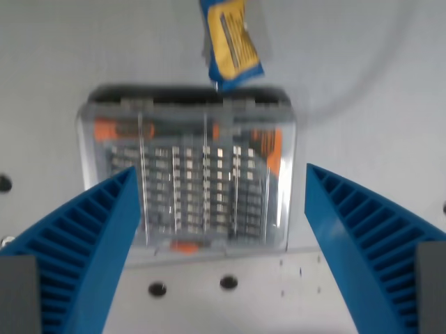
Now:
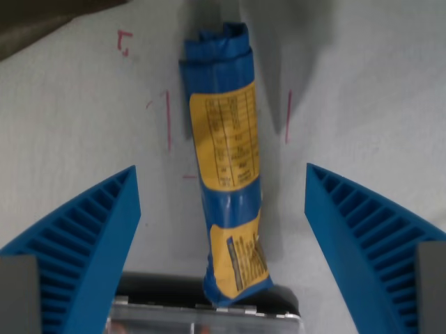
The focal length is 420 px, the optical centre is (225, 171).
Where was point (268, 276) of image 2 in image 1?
[259, 62]
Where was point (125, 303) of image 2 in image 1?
[151, 104]
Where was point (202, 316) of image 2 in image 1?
[212, 109]
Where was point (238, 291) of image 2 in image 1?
[235, 69]
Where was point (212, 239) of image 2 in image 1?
[210, 22]
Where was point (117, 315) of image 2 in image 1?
[146, 113]
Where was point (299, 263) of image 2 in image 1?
[286, 61]
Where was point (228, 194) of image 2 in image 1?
out of view
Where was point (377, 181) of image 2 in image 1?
out of view
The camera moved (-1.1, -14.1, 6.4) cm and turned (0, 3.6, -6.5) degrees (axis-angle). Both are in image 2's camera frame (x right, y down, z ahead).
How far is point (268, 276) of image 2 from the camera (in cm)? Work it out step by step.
Match in image 1: (259, 62)
Lens distortion: small
With the camera's turn undone = (259, 62) rotated by (0, -3.6, 6.5) degrees = (245, 65)
Disparity in y = 65 - 276 = -211 px
Pixels from centre = 65 - 171 = -106 px
Depth = (focal length · move down - pixels from centre · move ahead) / disparity = (420 · (-14.1) - (-106) · 6.4) / (-211) = (-5922 - (-678.4)) / (-211) = -5243.6 / (-211) = 24.9 cm
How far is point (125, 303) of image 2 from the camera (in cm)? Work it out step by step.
Match in image 1: (151, 104)
Lens distortion: small
With the camera's turn undone = (151, 104) rotated by (0, -3.6, 6.5) degrees = (132, 94)
Disparity in y = 94 - 303 = -209 px
Pixels from centre = 94 - 171 = -77 px
Depth = (focal length · move down - pixels from centre · move ahead) / disparity = (420 · (-14.1) - (-77) · 6.4) / (-209) = (-5922 - (-492.8)) / (-209) = -5429.2 / (-209) = 26.0 cm
